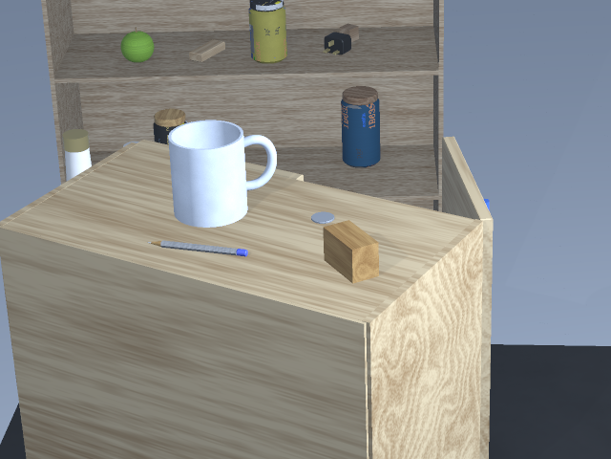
Give the depth of the coin at (323, 217) relative to the camera. A rough figure will do. Answer in a sentence. The range from the camera to the coin at (323, 217) is 6 feet.
What's the camera depth reading for pixel (31, 445)? A rough figure will do. Answer in a sentence. From the lens, pixel (31, 445) is about 6 feet away.
Camera distance of the pencil at (200, 248)? A rough figure will do. Answer in a sentence. The camera sees the pencil at (200, 248) at a depth of 5 feet.
